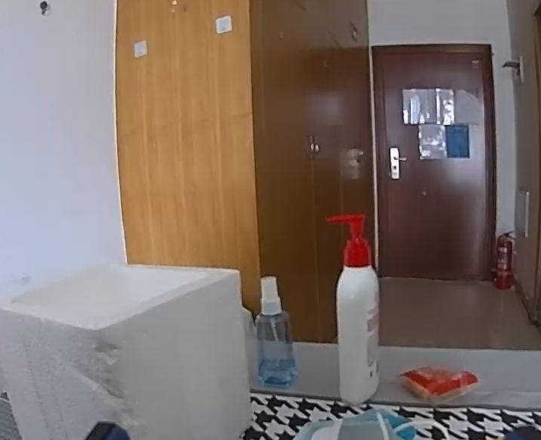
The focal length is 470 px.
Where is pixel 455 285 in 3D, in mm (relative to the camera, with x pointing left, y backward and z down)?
(-1518, -3569, 507)

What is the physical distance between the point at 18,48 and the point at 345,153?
205.8cm

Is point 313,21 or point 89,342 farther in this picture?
point 313,21

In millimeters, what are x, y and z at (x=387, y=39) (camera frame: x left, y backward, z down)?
(-964, -3743, -1604)

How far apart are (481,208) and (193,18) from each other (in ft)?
9.64

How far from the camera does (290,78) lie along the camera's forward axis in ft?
6.32

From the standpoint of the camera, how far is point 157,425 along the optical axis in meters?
0.31

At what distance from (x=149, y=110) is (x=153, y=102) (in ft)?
0.12

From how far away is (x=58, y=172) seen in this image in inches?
58.62

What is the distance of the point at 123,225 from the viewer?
181.8cm

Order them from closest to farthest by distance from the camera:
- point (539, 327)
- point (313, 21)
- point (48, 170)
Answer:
point (48, 170) < point (313, 21) < point (539, 327)

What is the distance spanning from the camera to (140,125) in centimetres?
173.1

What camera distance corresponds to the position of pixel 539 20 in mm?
2298

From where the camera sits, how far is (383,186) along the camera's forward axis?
3899mm

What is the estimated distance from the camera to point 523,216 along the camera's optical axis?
3100 millimetres

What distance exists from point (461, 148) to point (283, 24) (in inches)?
93.01

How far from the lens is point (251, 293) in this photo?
1656 millimetres

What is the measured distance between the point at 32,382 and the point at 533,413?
1.579 ft

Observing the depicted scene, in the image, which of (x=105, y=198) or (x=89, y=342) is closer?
(x=89, y=342)

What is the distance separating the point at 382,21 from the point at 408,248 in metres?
2.03

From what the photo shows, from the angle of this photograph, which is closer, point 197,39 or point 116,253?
point 197,39

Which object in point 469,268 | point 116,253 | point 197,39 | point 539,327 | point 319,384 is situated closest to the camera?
point 319,384

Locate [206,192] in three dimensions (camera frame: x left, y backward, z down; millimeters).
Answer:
(231, -1666, -101)
